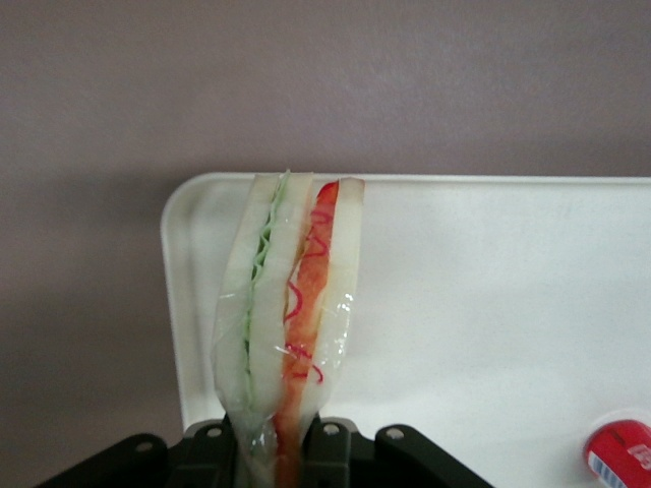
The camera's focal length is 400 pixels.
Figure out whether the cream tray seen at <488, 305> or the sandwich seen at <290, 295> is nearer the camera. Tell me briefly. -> The sandwich sits closer.
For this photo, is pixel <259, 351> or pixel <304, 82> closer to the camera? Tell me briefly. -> Going with pixel <259, 351>.
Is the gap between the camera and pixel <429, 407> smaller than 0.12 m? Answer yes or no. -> no
